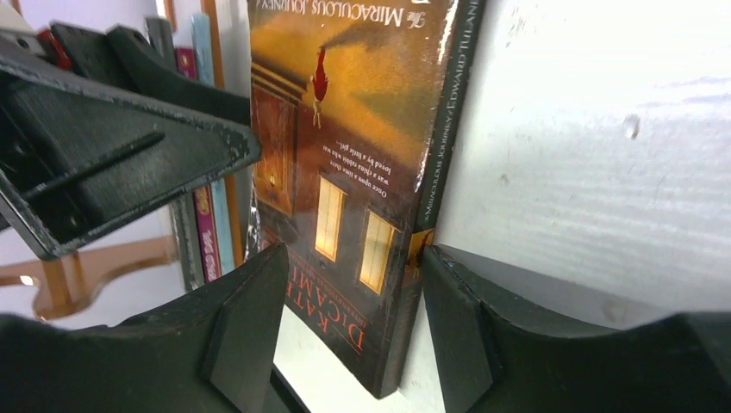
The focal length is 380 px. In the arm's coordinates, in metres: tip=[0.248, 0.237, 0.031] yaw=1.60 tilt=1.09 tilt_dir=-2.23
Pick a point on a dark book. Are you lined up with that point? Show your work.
Dark book: pixel (361, 64)
Spot straight below the gripper: (378, 245)
Offset right in the picture ≈ -0.008 m
Offset up in the picture ≈ 0.070 m
Picture right, in the arm's axes = (cos(yaw), sin(yaw)) = (cos(1.60), sin(1.60)) = (-0.029, 1.000)
Picture up, in the arm's axes = (-sin(yaw), cos(yaw)) = (-1.000, -0.029)
Move = offset right * picture right + offset up * picture up = -0.008 * (-0.029, 1.000) + 0.070 * (-1.000, -0.029) = (-0.070, -0.010) m
New position = tip + move = (0.248, 0.237) + (-0.070, -0.010) = (0.178, 0.227) m
Distance to move = sqrt((-0.070)^2 + (-0.010)^2) = 0.071 m
Lined up (within 0.02 m)? 0.071 >= 0.02, so no
